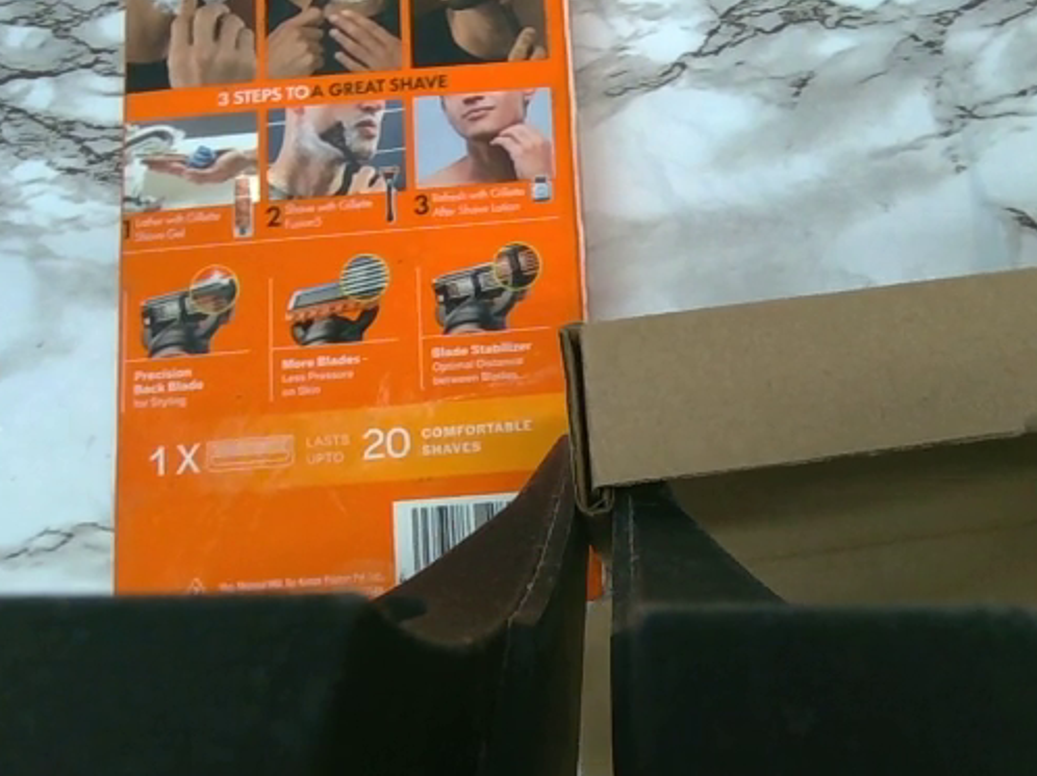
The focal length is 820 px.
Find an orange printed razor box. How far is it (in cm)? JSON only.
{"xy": [355, 261], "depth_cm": 17.1}
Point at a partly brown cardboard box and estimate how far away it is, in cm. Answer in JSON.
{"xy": [763, 406], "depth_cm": 10.5}
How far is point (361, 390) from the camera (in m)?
0.167
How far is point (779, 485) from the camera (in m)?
0.177
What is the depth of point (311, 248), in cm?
17.2
